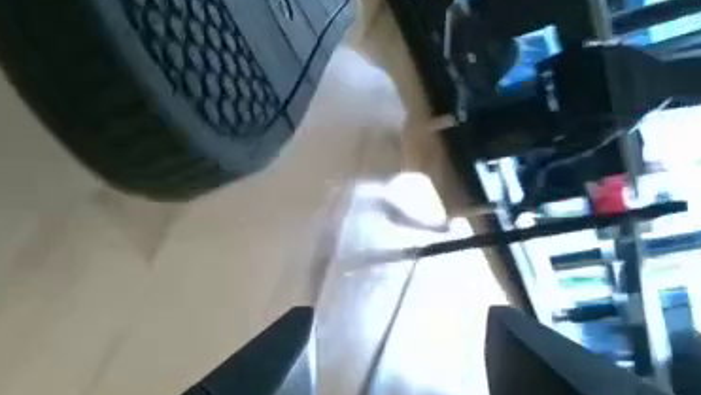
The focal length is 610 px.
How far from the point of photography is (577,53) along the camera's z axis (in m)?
0.536

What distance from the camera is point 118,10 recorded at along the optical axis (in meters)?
0.106

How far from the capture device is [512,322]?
0.310 feet

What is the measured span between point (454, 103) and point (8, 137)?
0.428m

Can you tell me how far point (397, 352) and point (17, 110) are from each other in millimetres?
268

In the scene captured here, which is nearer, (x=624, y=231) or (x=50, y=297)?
(x=50, y=297)

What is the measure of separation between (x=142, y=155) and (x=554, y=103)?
1.568 ft

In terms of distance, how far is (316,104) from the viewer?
1.153 feet

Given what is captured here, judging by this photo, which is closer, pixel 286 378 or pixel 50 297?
pixel 286 378

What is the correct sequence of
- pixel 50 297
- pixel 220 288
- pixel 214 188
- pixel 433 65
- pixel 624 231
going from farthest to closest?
pixel 433 65 > pixel 624 231 > pixel 220 288 > pixel 50 297 > pixel 214 188

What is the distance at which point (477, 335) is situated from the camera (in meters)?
0.538

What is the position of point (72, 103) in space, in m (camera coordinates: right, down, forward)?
(-0.051, -0.017, 0.113)

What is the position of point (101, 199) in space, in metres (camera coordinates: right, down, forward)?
(-0.080, 0.001, 0.197)

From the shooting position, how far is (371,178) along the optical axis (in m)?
0.399

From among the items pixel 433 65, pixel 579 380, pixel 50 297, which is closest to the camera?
pixel 579 380

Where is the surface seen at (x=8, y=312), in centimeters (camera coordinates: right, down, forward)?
(-9.1, 3.1, 16.0)

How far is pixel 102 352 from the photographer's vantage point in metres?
0.184

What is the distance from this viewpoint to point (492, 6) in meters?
0.764

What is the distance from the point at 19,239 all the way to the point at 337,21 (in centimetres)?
12.4

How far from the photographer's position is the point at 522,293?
73.5 cm

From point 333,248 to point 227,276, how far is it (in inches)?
3.74

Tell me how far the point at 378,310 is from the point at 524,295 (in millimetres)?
421
